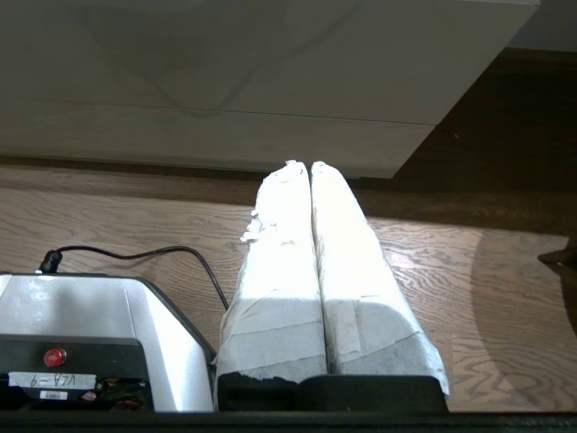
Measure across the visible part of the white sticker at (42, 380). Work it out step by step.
Actual size ≈ 12.8 cm
Edges: (8, 379), (95, 382)
Apparent size = sqrt((95 - 8)^2 + (382 - 379)^2) = 87 px
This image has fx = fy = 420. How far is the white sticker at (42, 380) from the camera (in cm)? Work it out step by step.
Distance from the camera = focal length * actual size / apparent size = 420 * 12.8 / 87 = 61.8 cm
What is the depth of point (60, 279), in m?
0.64
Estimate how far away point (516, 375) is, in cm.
84.1
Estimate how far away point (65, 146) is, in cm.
80.5
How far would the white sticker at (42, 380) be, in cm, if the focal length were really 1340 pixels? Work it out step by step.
Distance from the camera = focal length * actual size / apparent size = 1340 * 12.8 / 87 = 197.1 cm
